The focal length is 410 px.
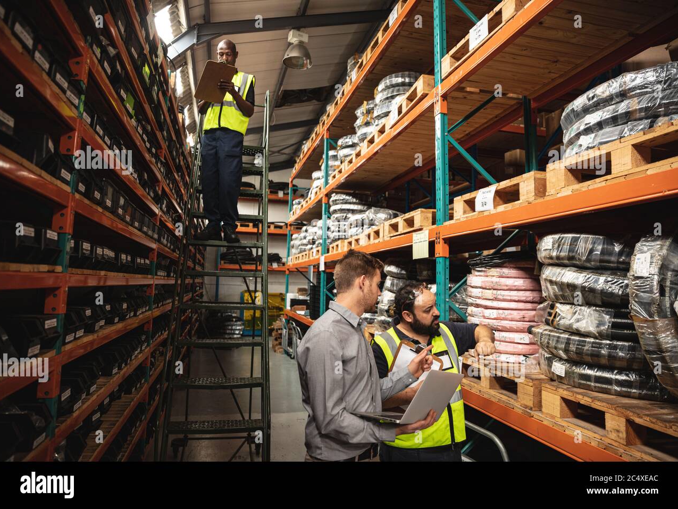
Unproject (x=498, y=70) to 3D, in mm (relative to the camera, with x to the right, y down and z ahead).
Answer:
(1315, -1513, 3415)

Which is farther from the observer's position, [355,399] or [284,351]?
[284,351]

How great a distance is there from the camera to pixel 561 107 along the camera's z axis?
4.54 meters

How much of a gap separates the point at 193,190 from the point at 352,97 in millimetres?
2951

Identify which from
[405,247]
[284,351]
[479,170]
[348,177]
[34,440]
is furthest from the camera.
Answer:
[284,351]

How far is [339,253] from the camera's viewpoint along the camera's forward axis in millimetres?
6559

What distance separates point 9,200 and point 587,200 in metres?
3.22

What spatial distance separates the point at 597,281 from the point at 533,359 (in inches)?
33.9

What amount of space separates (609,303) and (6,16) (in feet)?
10.2

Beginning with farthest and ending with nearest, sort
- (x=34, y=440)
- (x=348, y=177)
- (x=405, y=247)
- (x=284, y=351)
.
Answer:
(x=284, y=351) > (x=348, y=177) > (x=405, y=247) > (x=34, y=440)

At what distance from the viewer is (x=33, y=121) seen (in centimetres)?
234

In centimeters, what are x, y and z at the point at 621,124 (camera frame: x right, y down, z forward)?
(150, -69, 220)

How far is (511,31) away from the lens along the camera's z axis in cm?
275

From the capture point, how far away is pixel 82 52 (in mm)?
2330

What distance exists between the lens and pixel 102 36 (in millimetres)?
2967

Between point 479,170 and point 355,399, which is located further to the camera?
point 479,170

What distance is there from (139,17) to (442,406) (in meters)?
4.36

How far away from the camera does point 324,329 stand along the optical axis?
2.16 meters

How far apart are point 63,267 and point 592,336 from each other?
2884 mm

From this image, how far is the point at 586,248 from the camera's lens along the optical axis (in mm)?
2331

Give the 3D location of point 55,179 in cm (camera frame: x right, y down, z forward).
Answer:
(-138, -37, 202)

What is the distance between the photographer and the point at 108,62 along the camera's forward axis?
2.99 metres

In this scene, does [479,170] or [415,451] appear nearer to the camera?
[415,451]
